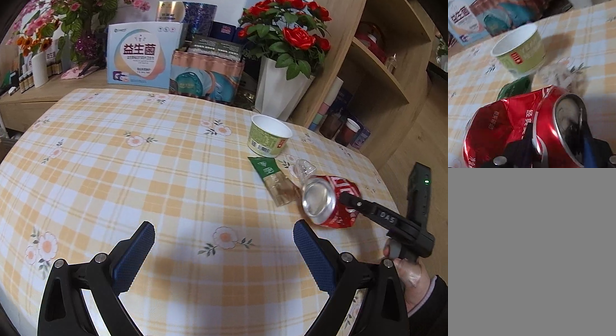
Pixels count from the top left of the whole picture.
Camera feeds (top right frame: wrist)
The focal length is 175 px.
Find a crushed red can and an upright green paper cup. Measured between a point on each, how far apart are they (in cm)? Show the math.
Crushed red can: at (500, 124), depth ≈ 14.2 cm
Upright green paper cup: at (523, 55), depth ≈ 24.3 cm
Difference across the image ≈ 7.6 cm
Depth difference = 24.3 - 14.2 = 10.1 cm
Straight-line distance = sqrt(difference across the image^2 + depth difference^2) = sqrt(7.6^2 + 10.1^2) = 12.6 cm
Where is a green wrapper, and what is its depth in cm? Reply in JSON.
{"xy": [517, 86], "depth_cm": 24.6}
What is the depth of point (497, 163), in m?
0.072
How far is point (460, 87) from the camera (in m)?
0.370
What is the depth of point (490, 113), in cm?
14.3
